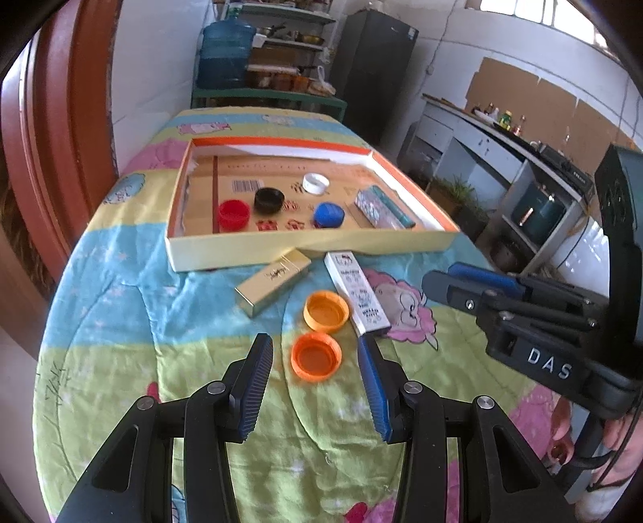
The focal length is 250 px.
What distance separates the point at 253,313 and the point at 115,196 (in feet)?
0.78

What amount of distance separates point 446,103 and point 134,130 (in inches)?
61.93

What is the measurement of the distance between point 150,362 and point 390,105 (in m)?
2.72

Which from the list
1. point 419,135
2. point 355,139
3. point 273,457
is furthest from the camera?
point 419,135

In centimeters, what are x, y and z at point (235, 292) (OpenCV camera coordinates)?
(-5.7, 1.1, 16.6)

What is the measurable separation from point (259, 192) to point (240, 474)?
237mm

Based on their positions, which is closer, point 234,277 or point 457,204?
point 234,277

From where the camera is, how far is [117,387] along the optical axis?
101mm

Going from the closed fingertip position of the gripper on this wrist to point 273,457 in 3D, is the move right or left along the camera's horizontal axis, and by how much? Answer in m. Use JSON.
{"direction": "left", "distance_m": 0.023}

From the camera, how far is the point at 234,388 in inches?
3.04

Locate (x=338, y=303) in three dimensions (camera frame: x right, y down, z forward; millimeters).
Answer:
(15, 20, 177)

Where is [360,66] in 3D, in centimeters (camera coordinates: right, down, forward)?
(38.8, -187.3, 160.9)

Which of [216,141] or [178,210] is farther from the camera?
[216,141]

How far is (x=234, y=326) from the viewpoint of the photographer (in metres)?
0.15

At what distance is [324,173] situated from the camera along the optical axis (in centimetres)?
33.3

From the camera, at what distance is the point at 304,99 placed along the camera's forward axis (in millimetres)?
1041

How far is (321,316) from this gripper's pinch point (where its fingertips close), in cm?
4.1

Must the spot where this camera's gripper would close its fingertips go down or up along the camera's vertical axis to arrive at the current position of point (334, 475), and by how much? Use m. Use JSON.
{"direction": "down", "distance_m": 0.075}

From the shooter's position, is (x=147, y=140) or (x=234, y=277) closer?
(x=234, y=277)

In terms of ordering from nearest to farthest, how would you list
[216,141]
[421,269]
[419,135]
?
[421,269] < [216,141] < [419,135]

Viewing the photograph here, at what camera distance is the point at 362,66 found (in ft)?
5.28

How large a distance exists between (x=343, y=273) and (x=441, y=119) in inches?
62.21

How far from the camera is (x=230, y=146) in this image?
0.31 meters

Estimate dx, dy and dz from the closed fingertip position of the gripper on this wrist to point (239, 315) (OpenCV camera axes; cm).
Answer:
(-5.2, -0.8, 2.9)

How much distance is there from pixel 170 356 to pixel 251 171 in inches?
9.76

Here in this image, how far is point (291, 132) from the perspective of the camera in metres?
0.48

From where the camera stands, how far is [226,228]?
21.1 centimetres
